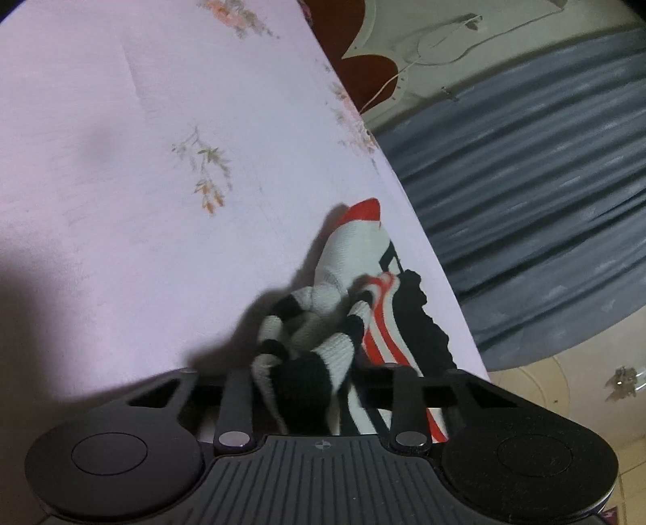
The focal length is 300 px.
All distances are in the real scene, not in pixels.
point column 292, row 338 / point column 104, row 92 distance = 5.8 in
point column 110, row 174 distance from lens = 3.6 in
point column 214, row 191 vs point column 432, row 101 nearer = point column 214, row 191
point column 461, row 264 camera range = 57.1 in
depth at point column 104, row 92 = 3.7 in
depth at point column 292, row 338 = 5.1 in
